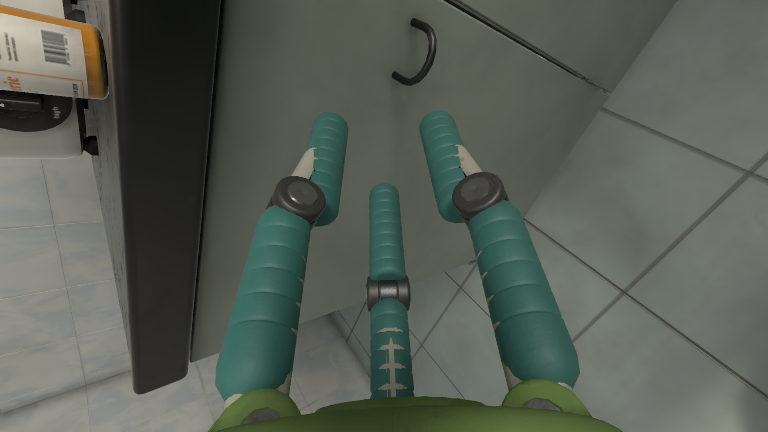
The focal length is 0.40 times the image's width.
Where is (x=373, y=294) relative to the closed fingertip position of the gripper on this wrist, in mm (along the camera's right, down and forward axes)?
(-4, 48, -10)

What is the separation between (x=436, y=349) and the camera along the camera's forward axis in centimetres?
108.9

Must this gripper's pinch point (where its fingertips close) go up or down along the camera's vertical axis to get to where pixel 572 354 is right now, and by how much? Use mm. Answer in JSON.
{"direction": "down", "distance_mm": 44}

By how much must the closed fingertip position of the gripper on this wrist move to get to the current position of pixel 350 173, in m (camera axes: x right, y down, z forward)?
(-0.032, -0.022, 0.180)

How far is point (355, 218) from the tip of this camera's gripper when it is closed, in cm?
23.1

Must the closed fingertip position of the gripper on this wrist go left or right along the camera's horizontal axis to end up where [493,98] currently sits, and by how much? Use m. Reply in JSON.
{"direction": "right", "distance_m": 0.126}

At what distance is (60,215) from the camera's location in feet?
2.28

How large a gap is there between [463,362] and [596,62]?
2.856 feet

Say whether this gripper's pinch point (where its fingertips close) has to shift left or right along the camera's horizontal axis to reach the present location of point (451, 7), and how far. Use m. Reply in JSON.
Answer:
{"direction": "right", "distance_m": 0.054}

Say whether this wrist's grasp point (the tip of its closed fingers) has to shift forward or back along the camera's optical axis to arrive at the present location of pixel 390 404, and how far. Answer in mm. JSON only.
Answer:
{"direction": "back", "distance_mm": 76}

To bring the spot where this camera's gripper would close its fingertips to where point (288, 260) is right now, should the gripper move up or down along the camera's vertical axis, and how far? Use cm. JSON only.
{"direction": "down", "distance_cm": 2.9}

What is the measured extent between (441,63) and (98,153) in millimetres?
384

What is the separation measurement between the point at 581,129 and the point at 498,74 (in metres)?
0.36

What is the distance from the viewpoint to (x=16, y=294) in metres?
0.74

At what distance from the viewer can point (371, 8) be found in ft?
0.73

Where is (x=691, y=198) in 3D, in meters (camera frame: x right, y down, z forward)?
(0.566, -0.032, 0.597)

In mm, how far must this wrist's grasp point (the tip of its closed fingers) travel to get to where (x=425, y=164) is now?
253

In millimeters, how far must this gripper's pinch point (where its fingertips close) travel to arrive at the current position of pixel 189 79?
123

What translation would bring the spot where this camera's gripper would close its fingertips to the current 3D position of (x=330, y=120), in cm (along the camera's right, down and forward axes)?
(-2.0, -1.6, -1.1)

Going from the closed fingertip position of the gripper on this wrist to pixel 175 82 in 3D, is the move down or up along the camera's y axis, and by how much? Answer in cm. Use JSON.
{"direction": "up", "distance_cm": 5.0}
